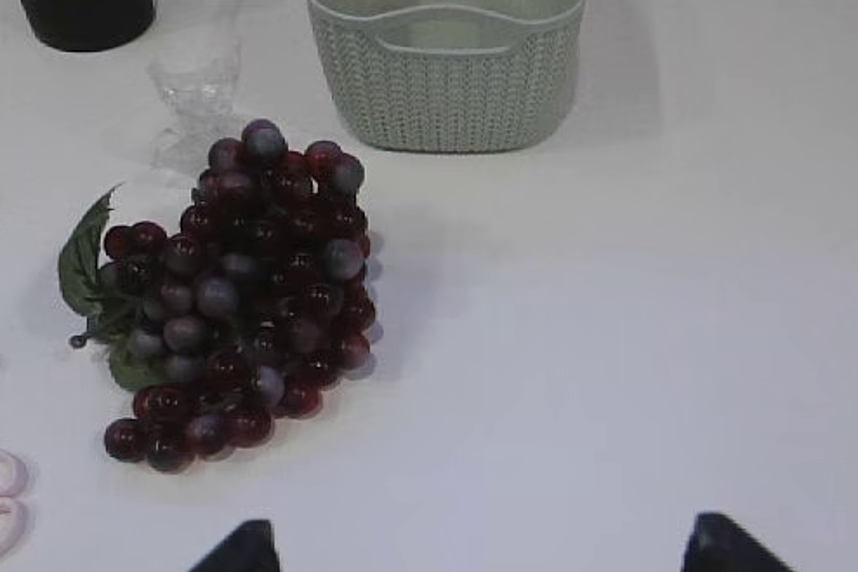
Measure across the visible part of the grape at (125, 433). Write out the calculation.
Real size ≈ 1.9 cm
Endpoints: (125, 418), (125, 461)
Size in pixels = 461 - 418 = 43 px
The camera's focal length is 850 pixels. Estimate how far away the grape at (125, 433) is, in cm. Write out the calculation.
Depth = focal length × real size / size in pixels = 850 × 1.9 / 43 = 37.6 cm
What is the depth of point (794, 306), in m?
0.444
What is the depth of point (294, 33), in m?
0.580
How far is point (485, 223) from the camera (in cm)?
47.5
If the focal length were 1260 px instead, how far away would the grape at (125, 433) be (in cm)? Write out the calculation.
Depth = focal length × real size / size in pixels = 1260 × 1.9 / 43 = 55.7 cm
